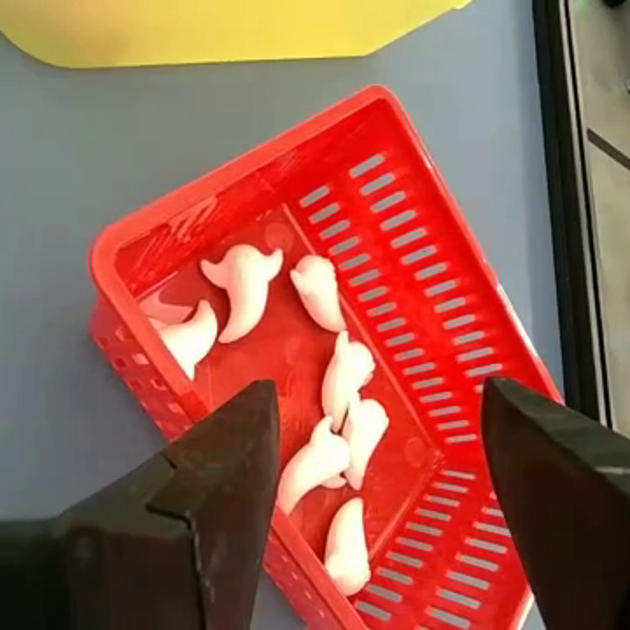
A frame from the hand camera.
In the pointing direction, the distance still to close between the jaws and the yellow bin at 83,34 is 7.3cm.
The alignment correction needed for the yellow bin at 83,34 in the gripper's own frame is 7.4cm left and 7.2cm up.
